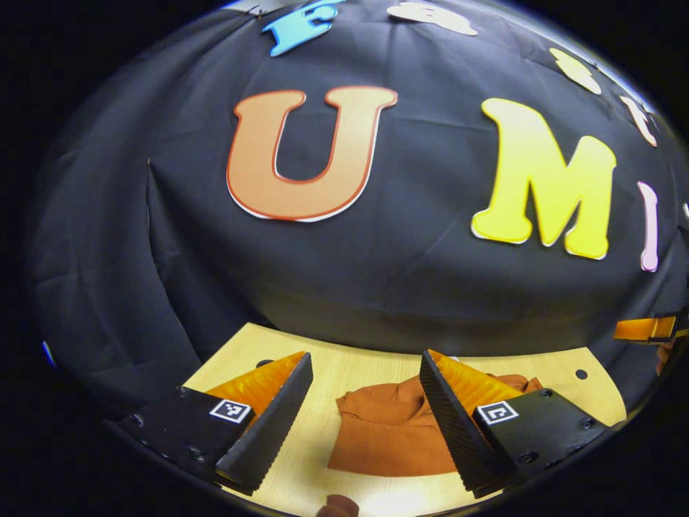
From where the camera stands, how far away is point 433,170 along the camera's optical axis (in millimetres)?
257

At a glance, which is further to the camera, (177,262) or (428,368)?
(177,262)

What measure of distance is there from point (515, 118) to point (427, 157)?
170mm

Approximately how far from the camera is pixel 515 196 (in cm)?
24.2

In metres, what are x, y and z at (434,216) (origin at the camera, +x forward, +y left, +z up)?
(0.275, -0.115, 0.063)

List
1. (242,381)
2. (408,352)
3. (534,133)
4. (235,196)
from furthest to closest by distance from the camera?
(408,352), (235,196), (534,133), (242,381)

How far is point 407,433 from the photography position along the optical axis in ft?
0.813

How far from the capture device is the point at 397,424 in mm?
269

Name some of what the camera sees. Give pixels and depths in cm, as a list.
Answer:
- rust-orange ribbed knit garment (385, 434): 25.0 cm
- pale wood-grain bench (353, 373): 40.6 cm

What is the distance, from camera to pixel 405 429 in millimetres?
256

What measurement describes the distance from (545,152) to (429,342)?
45.0cm

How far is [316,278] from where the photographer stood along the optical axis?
0.387 m

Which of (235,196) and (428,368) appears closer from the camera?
(428,368)

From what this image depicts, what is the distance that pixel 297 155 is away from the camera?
0.976ft

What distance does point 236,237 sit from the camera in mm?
373

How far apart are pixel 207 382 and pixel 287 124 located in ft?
1.805

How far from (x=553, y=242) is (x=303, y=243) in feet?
1.342

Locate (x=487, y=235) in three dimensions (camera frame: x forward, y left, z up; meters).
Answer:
(0.275, -0.199, 0.039)
